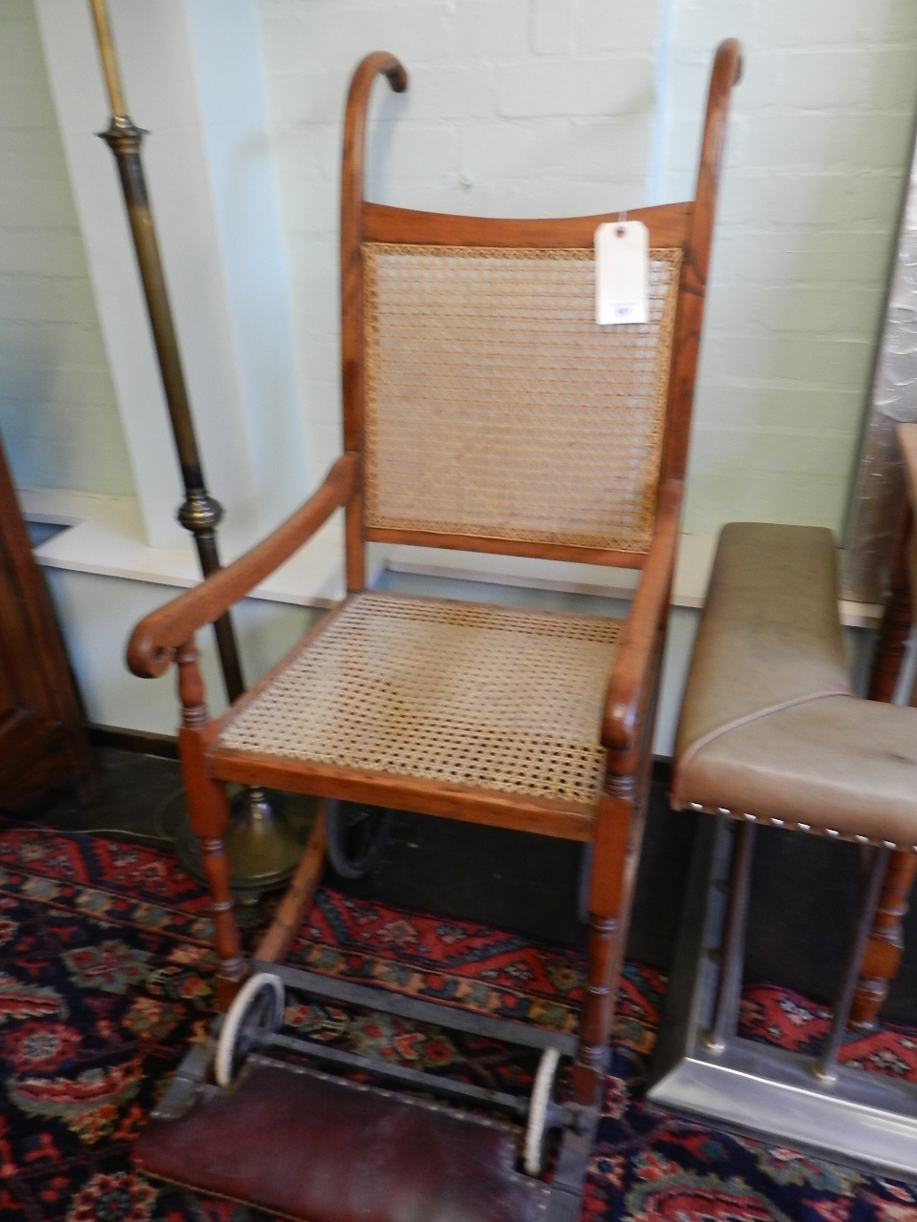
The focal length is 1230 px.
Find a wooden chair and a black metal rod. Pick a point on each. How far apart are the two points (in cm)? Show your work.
Wooden chair: at (474, 474), depth ≈ 154.1 cm
Black metal rod: at (854, 967), depth ≈ 129.1 cm
Gap in the image plane ≈ 67.1 cm
Depth gap = 154.1 - 129.1 = 25.0 cm
Straight-line distance = √(gap in the image plane² + depth gap²) = √(67.1² + 25.0²) = 71.6 cm
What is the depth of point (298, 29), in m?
1.607
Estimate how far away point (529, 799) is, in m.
1.229
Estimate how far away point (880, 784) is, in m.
1.087
